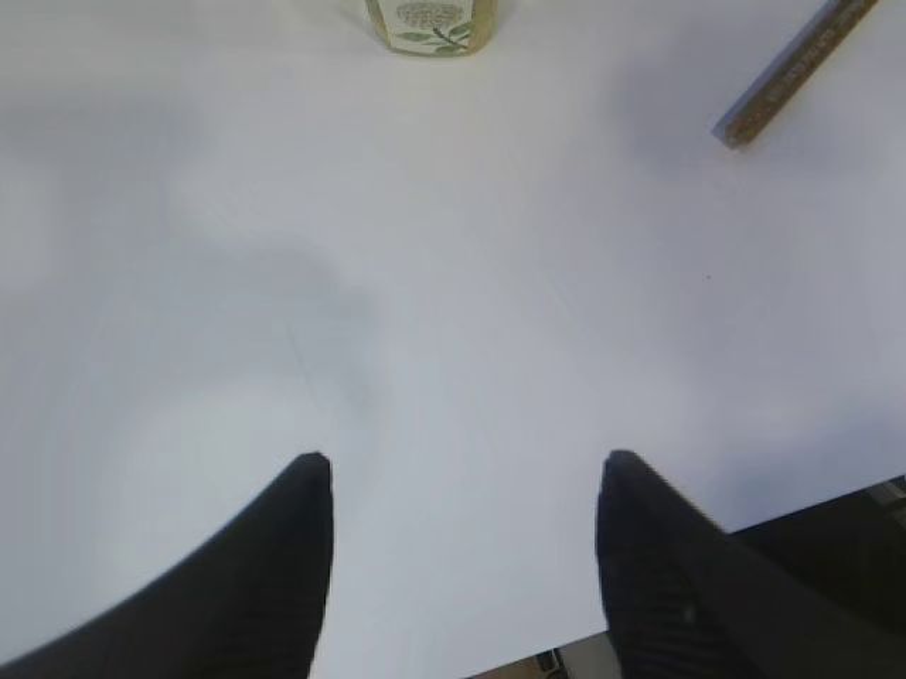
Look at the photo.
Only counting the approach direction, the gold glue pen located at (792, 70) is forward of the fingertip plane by 10.1 inches.
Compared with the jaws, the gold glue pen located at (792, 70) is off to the right.
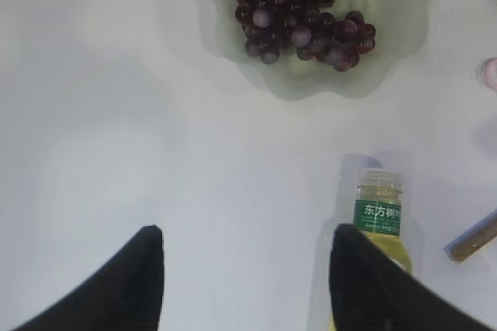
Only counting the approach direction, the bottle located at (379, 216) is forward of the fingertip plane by 9.2 inches.
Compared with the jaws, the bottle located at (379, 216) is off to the right.
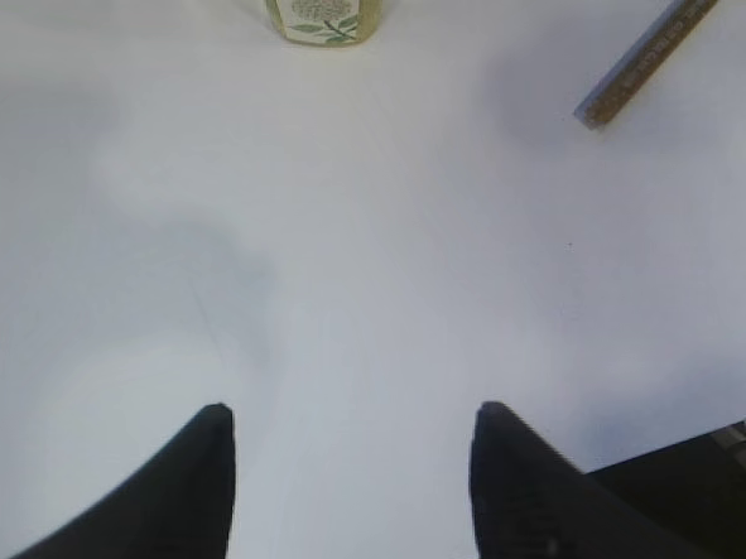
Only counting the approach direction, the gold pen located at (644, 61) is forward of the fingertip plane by 9.7 inches.
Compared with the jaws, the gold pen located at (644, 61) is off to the right.
